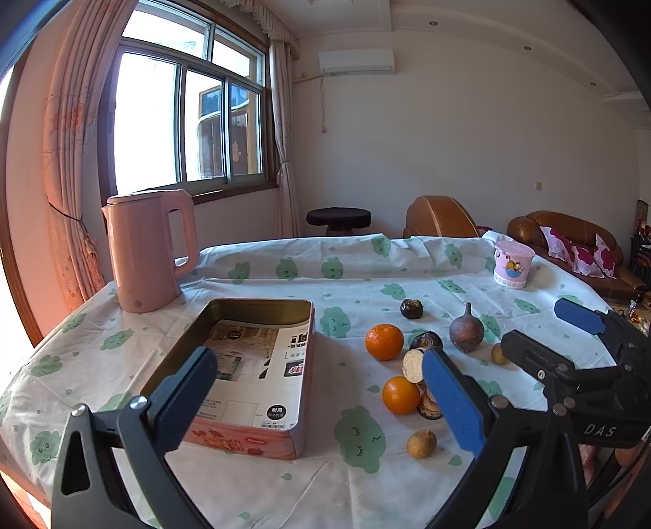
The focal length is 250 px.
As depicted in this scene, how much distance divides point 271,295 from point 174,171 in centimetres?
134.0

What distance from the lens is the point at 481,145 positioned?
74.69 inches

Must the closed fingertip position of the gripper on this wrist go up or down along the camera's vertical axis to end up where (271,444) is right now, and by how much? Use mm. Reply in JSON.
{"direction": "down", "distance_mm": 90}

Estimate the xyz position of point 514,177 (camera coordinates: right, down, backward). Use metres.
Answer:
(2.118, -1.088, -1.896)

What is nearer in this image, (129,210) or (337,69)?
(129,210)

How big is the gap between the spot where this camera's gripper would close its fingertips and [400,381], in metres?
0.124

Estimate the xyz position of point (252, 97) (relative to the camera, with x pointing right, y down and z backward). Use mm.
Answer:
(-639, -1751, -1874)

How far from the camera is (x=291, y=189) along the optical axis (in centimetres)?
237.8

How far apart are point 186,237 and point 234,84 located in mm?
1952

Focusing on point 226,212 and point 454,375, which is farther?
point 226,212

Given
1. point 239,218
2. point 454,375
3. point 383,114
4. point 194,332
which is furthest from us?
point 383,114

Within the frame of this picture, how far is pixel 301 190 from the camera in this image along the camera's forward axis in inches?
102.48

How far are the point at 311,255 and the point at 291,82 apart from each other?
2.521 meters

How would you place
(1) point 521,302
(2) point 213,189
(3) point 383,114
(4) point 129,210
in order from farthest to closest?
(3) point 383,114 > (2) point 213,189 > (1) point 521,302 > (4) point 129,210

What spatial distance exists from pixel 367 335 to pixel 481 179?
2654mm

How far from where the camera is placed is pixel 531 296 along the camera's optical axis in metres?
0.383

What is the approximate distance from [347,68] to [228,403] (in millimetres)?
2860

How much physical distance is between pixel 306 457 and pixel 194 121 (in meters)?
1.873

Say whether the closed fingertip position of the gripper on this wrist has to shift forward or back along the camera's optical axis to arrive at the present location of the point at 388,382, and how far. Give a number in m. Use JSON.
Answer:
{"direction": "forward", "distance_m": 0.084}

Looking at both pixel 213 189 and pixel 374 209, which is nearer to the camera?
pixel 213 189

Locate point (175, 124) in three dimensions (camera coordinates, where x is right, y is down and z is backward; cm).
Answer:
(-88.1, -94.6, -112.8)

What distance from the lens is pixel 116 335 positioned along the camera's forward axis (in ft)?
0.999

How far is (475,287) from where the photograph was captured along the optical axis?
1.441 ft

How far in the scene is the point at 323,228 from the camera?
254.6 cm

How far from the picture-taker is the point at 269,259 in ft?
1.652

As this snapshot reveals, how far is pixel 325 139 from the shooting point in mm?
2343

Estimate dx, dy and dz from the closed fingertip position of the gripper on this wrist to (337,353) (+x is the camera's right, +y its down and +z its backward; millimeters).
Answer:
(23, 57, -163)
